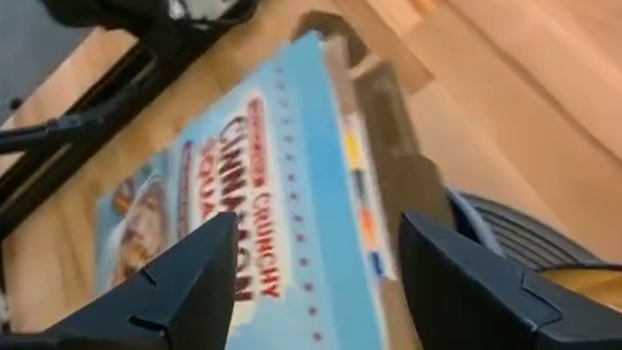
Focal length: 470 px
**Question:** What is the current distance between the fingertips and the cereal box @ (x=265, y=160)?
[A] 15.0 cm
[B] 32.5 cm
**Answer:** [A]

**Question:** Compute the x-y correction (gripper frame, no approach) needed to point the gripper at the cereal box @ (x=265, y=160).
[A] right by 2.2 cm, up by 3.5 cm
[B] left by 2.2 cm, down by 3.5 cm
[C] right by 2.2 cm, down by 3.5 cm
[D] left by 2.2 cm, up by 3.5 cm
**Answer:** [B]

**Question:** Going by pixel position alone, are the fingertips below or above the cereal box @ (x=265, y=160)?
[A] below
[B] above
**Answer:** [A]

